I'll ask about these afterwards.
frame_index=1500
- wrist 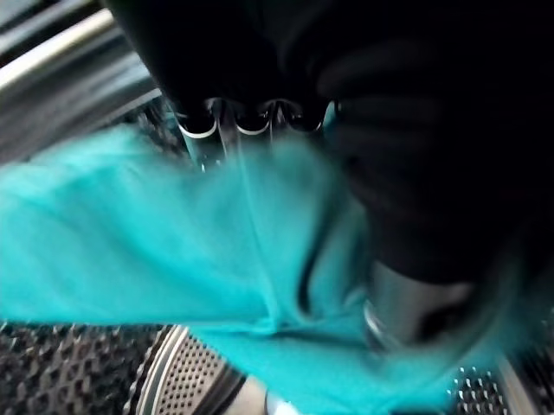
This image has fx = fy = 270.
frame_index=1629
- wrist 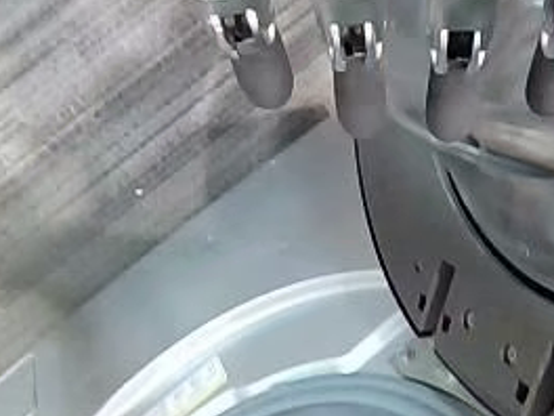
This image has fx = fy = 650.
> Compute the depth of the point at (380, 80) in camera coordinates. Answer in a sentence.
The depth is 168 mm.
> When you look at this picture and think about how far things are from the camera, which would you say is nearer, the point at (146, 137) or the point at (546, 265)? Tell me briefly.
The point at (546, 265), it seems.
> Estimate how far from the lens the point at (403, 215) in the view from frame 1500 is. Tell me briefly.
Approximately 80 mm.
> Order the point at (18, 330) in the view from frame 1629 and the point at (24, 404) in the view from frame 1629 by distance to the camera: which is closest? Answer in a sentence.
The point at (24, 404) in the view from frame 1629 is nearer.
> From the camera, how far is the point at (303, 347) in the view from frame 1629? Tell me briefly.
About 424 mm.
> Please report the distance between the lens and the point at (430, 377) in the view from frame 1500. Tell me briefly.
79 mm or so.
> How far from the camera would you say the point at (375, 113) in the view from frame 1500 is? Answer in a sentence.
I'd estimate 70 mm.
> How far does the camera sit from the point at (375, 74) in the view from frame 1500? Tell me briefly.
62 mm from the camera.
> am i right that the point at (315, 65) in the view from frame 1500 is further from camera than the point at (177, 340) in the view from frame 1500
nope
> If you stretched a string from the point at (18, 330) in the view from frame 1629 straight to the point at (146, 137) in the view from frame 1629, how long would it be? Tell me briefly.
Somewhere around 216 mm.
